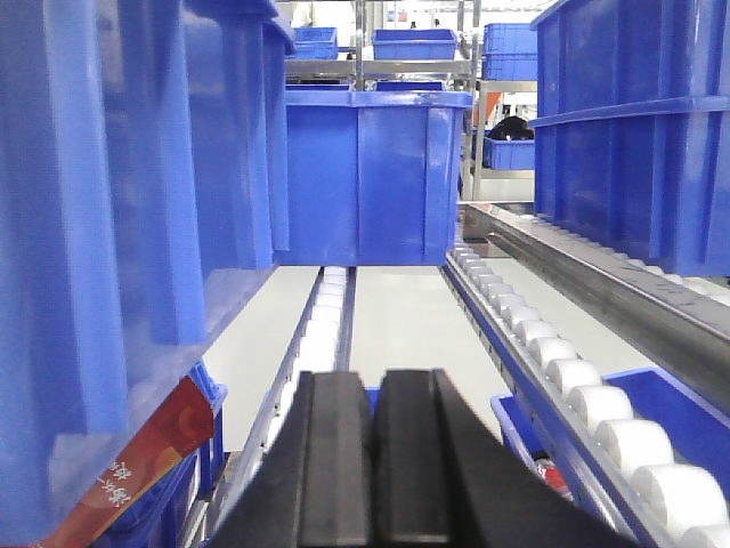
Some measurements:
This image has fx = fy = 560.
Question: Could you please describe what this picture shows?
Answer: The picture shows a rack with metal roller tracks holding large blue plastic bins, with more blue containers on shelves in the background and dark gripper fingers in the foreground.

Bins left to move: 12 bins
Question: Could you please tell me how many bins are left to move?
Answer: 12 bins

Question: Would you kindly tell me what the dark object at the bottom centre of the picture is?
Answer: It appears to be the dark fingers of the gripper.

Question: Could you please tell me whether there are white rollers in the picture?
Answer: Yes, there are rows of white rollers in the picture.

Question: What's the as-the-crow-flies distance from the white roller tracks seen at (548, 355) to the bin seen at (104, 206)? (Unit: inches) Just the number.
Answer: 12.1

